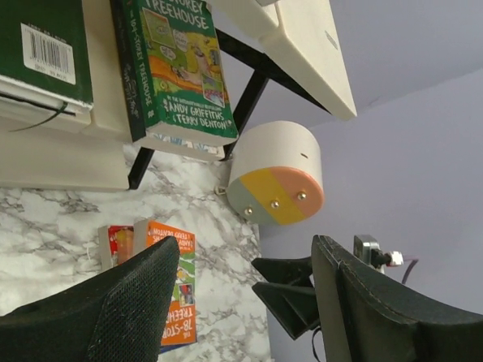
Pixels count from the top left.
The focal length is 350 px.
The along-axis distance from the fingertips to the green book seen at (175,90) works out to 25 centimeters.
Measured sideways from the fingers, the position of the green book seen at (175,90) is 8 centimeters left.
